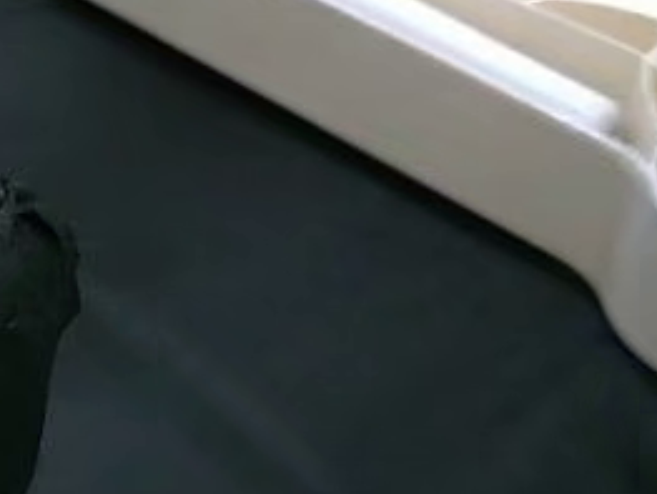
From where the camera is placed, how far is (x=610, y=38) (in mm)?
232

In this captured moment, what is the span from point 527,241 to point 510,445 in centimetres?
6.1

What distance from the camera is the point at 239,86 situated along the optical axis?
0.262 meters

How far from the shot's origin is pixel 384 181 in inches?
9.45

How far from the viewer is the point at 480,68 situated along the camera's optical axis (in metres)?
0.220

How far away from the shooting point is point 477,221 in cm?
23.3

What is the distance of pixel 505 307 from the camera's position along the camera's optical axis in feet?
0.695

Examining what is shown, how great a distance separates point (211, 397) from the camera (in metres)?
0.180

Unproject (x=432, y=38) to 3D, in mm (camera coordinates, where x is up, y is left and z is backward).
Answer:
(47, -24, -227)

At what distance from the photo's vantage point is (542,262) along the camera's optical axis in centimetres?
22.5

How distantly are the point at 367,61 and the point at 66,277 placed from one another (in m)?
0.146

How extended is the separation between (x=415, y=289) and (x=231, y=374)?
4.6cm

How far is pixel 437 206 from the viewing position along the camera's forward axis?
0.235m

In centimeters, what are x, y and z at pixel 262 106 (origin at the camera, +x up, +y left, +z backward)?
(3.6, 1.6, -25.6)

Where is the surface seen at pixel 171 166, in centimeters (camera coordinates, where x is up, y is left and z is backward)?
(1.8, 3.5, -23.1)

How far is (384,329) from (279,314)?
21mm
